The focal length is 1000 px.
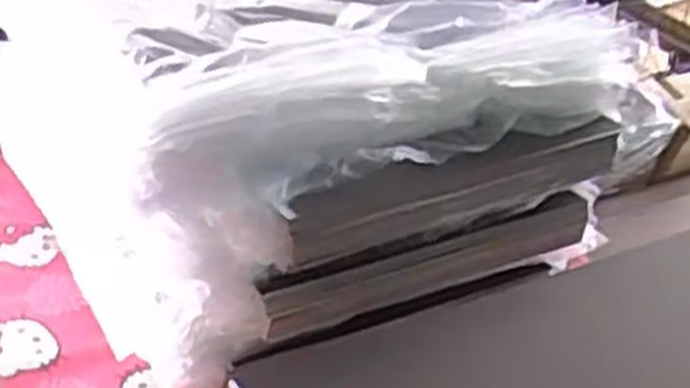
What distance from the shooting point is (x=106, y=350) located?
890 mm

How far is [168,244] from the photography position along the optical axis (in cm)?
80.3

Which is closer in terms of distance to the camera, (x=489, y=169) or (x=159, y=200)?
(x=159, y=200)

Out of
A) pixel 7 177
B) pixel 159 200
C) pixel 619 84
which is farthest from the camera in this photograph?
pixel 7 177

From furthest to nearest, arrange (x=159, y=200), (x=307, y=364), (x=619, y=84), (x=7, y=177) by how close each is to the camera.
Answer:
(x=7, y=177) > (x=619, y=84) > (x=307, y=364) > (x=159, y=200)

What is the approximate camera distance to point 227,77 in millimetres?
788

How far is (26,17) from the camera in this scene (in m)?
1.033

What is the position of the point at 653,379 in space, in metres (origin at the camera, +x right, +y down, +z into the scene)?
(0.232, 0.140, 0.765)

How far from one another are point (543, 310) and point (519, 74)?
23.2 cm

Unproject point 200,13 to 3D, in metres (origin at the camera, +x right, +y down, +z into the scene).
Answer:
(-0.136, -0.170, 0.941)

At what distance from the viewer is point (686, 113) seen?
170.5cm

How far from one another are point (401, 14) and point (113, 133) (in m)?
0.287

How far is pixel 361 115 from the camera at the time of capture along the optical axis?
0.851 m

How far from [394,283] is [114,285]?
0.839 feet

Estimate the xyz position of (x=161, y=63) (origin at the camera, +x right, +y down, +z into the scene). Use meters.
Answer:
(-0.154, -0.109, 0.834)

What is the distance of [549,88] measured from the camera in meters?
0.946

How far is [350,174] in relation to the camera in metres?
0.829

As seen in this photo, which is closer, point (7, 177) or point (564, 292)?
point (564, 292)

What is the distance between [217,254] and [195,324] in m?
0.068

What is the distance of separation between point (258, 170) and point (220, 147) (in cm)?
3.6

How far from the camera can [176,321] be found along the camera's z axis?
0.822 metres

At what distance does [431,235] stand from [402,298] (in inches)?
2.84

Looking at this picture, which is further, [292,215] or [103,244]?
[103,244]
